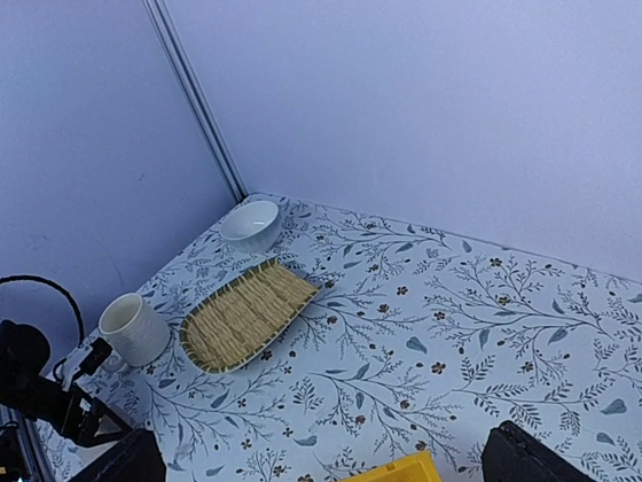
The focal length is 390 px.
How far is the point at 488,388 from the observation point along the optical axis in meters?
0.389

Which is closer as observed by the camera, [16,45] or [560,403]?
[560,403]

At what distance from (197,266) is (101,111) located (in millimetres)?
382

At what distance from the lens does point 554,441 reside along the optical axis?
31.4 centimetres

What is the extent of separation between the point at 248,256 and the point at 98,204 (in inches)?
13.56

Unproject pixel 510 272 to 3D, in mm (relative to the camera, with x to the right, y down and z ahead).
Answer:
(268, 43, 507)

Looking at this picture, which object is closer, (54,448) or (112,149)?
(54,448)

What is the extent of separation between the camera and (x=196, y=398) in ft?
1.633

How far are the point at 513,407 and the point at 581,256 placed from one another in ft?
0.809

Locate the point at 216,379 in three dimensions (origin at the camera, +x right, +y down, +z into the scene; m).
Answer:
(-0.149, 0.196, 0.518)

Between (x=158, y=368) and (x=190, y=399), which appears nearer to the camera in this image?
(x=190, y=399)

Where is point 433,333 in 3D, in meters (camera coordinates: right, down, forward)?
(0.144, 0.117, 0.475)

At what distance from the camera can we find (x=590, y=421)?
31.1 cm

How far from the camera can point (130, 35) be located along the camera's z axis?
26.71 inches

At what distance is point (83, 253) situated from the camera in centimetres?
71.8

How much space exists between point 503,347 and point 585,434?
0.487 ft

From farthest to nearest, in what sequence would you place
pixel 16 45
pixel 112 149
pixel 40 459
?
pixel 112 149
pixel 16 45
pixel 40 459

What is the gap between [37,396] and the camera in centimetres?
36.4

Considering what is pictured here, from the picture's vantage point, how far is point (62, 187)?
0.659 meters

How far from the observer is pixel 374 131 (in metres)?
0.587

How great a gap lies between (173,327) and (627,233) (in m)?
0.710

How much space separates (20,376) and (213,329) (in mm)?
304

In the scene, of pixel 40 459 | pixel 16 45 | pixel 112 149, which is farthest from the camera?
pixel 112 149
